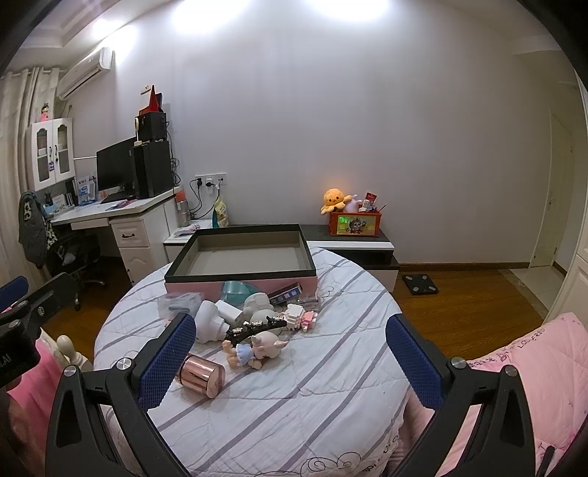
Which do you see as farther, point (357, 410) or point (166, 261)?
point (166, 261)

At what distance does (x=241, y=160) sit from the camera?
1459 millimetres

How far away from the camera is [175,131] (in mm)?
1353

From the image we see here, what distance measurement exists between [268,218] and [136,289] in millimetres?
1274

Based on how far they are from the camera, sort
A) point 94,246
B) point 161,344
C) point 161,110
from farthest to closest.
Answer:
point 94,246
point 161,110
point 161,344

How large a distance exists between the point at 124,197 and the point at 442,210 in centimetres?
247.0

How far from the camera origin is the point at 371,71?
1.11 m

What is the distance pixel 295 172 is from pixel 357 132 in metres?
0.52

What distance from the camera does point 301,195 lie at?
5.081 feet

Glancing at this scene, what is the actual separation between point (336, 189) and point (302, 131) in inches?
17.95

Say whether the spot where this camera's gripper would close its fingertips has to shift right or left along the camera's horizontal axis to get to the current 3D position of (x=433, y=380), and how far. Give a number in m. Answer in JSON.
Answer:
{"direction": "right", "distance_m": 0.051}

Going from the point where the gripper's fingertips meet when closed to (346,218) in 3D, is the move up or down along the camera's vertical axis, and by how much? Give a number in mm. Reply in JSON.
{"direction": "up", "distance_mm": 243}

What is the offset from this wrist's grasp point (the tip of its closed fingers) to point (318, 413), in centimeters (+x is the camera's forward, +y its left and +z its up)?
(7.9, -3.2, -14.8)

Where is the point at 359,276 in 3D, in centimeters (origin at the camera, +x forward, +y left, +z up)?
(46.3, -14.7, -5.2)

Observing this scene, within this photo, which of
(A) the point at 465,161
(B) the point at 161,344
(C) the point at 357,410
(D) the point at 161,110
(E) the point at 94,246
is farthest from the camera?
(E) the point at 94,246

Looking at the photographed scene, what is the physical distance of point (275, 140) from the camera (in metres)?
1.39

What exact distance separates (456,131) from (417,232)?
0.92m

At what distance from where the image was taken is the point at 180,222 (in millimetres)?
1526

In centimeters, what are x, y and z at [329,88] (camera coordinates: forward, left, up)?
(120.8, -26.2, 108.3)

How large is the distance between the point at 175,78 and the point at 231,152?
802mm

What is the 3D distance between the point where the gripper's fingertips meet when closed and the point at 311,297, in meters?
0.27

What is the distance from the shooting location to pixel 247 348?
27.9 centimetres

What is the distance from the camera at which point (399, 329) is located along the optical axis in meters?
0.09

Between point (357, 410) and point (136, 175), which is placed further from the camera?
point (136, 175)

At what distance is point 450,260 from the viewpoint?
5.577 ft

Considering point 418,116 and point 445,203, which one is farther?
point 445,203

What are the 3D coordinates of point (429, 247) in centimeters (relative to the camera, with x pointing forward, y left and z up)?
(166.1, -117.8, 3.6)
